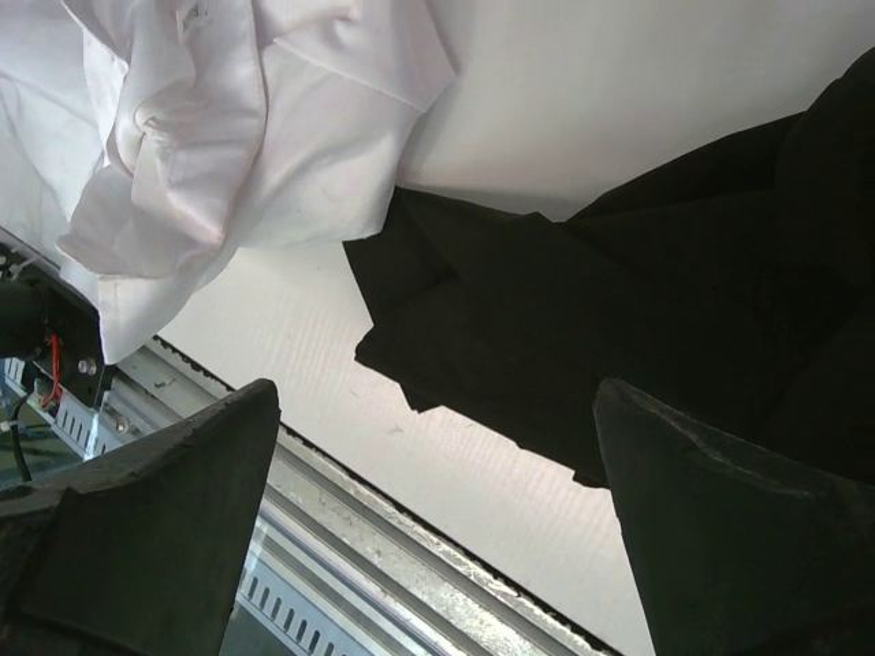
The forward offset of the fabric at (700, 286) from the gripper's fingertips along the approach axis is 5.2 cm.
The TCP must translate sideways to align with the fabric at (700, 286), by 9.7 cm to the right.
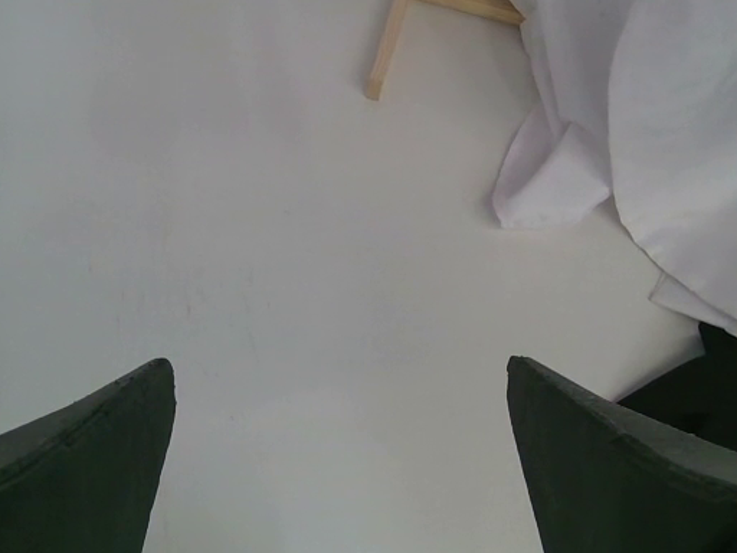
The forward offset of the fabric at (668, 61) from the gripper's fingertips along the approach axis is 26.2 cm.
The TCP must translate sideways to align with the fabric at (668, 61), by 20.8 cm to the right.
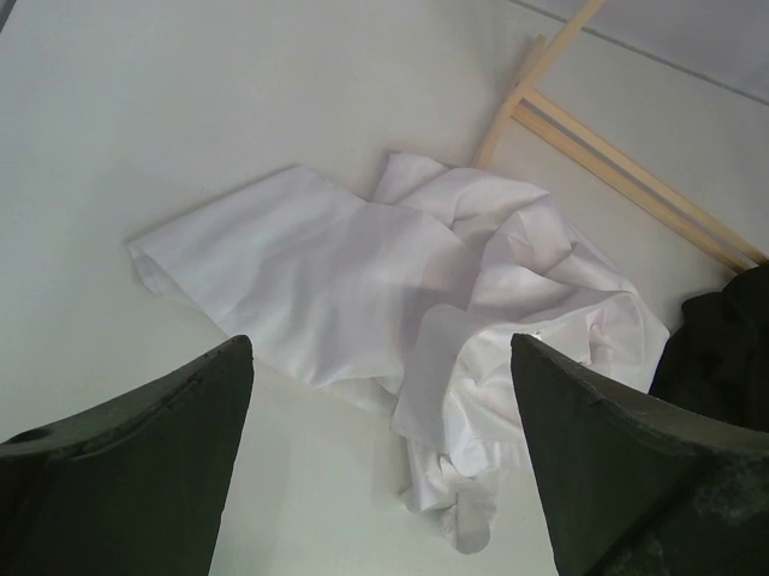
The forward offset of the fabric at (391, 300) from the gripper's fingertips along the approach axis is 14.1 cm.
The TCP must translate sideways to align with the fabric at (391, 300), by 0.5 cm to the right.
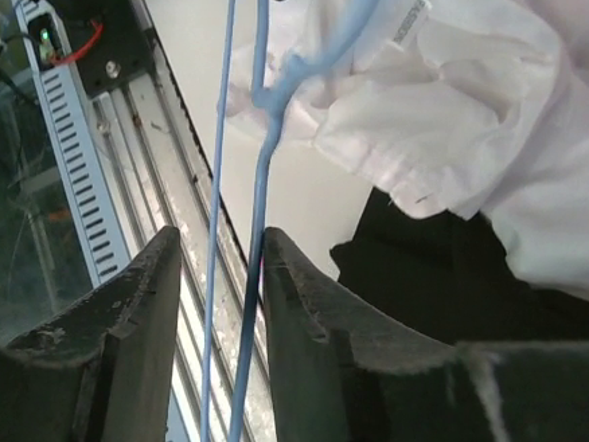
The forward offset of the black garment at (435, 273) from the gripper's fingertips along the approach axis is 8.8 cm.
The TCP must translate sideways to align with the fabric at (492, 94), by 16.6 cm to the right.
